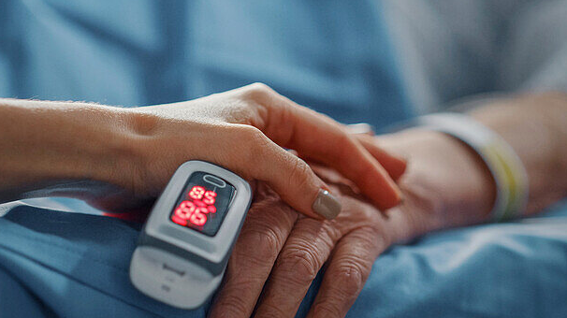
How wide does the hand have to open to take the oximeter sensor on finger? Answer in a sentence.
I'd estimate 32 mm.
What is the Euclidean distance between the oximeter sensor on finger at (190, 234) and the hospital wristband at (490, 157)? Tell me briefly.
222 mm
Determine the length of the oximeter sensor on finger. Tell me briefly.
Probably 53 mm.
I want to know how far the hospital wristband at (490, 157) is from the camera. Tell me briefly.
440 mm.
